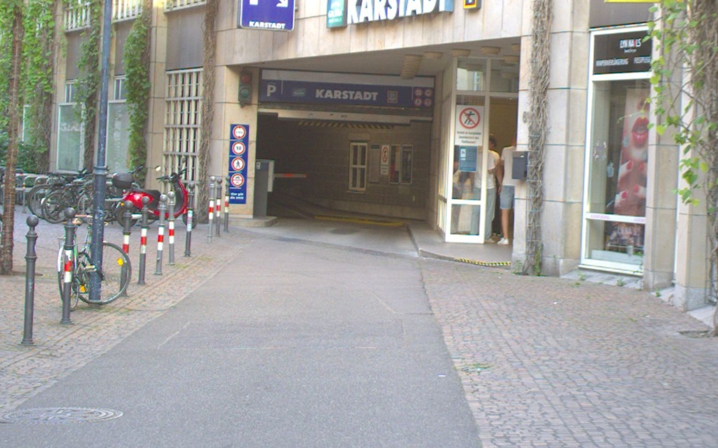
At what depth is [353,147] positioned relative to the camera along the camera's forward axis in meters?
49.5

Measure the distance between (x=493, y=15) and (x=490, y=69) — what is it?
13.3ft

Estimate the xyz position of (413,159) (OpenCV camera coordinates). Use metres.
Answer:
(1.22, -1.44, 45.73)

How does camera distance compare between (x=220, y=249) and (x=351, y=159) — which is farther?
(x=351, y=159)

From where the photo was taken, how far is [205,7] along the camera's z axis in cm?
4484

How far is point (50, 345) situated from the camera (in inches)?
654

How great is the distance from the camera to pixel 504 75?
1319 inches

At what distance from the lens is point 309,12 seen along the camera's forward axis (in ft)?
120

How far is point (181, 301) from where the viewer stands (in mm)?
22526

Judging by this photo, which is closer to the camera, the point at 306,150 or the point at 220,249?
the point at 220,249

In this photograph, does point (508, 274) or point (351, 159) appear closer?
point (508, 274)

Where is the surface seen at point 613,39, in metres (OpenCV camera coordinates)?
(3.35, -2.42, 26.57)

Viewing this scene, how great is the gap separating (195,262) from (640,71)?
6936mm

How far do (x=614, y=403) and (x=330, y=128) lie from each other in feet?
127

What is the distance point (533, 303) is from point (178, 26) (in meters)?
26.0

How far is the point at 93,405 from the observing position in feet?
41.5

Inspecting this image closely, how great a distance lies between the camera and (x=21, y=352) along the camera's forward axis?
52.8 ft

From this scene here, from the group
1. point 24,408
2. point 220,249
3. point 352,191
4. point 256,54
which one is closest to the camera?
point 24,408

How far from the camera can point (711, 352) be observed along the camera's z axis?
1641cm

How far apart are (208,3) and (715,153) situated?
980 inches

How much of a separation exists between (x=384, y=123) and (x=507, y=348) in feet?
85.1

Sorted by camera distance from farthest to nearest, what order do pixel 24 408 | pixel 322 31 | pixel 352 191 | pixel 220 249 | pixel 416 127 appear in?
pixel 352 191, pixel 416 127, pixel 322 31, pixel 220 249, pixel 24 408

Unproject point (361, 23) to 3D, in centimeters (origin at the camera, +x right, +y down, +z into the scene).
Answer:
(5, -340, 3461)
